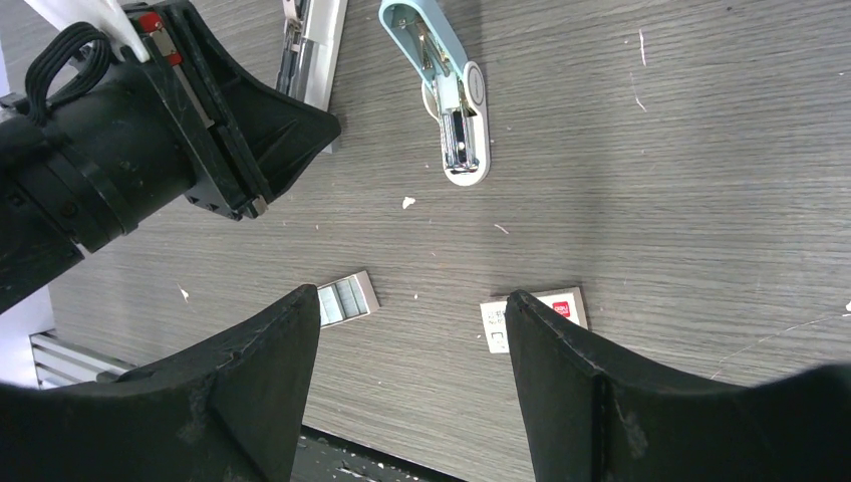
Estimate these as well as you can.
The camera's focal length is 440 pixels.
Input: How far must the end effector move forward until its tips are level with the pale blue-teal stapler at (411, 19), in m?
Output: Approximately 0.122 m.
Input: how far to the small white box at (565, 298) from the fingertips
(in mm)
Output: Approximately 111 mm.
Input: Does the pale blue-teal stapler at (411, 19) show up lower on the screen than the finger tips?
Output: No.
